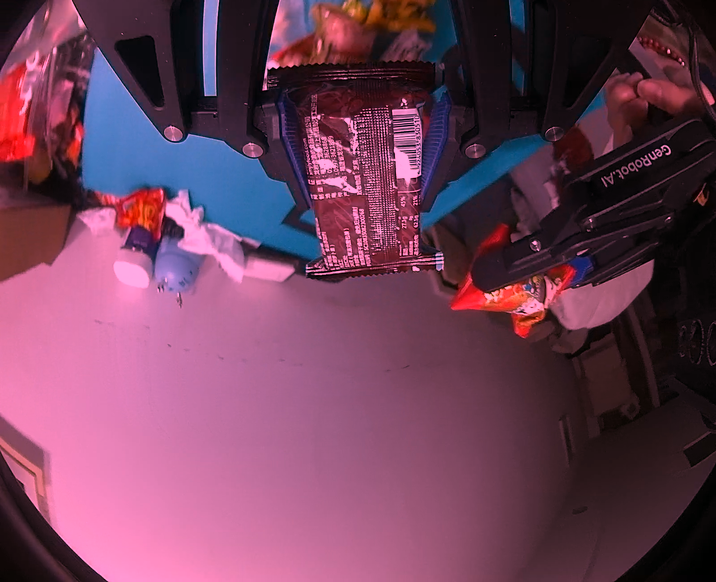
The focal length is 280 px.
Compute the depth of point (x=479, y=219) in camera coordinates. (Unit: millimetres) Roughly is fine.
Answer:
1170mm.
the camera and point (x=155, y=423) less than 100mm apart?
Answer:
No.
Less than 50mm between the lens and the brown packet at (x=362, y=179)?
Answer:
No.
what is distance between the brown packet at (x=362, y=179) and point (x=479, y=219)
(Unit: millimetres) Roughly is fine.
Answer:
1219mm.
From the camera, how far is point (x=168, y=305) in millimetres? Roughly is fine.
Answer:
383mm.
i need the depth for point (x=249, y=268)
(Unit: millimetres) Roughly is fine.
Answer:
488mm.
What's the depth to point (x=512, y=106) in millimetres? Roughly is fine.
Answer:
61mm.
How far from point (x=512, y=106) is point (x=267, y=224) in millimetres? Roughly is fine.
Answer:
418mm.
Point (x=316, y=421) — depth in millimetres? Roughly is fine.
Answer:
463mm.
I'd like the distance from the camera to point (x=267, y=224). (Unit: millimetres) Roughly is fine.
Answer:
426mm.
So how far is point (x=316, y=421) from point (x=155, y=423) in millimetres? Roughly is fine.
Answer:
294mm.
